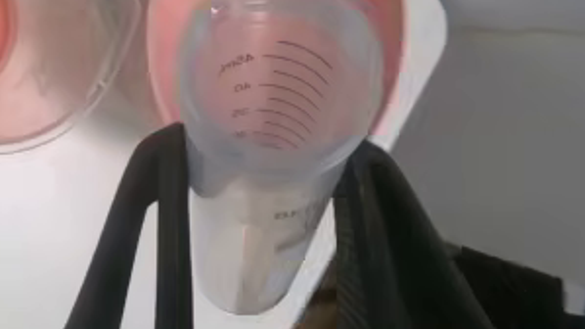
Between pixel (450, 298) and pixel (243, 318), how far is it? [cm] 32.4 centimetres
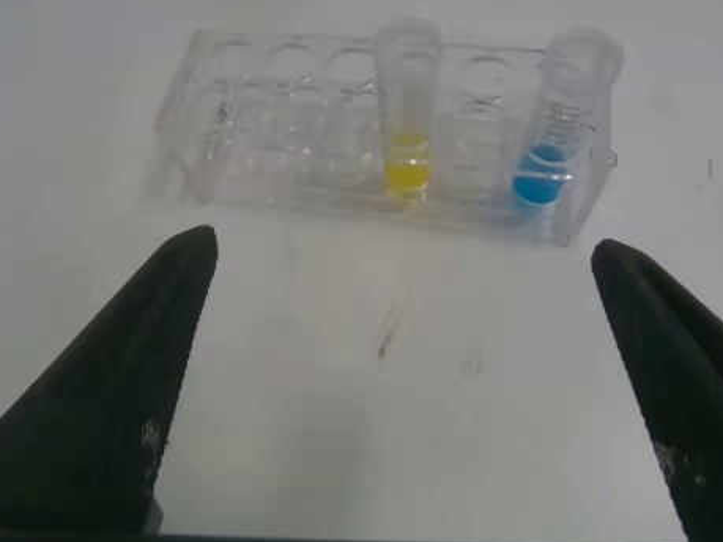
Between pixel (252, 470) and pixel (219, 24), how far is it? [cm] 33.1 centimetres
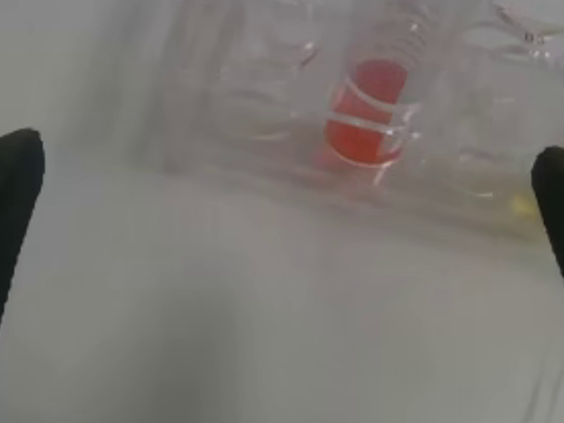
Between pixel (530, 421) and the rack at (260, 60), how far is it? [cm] 15.8 centimetres
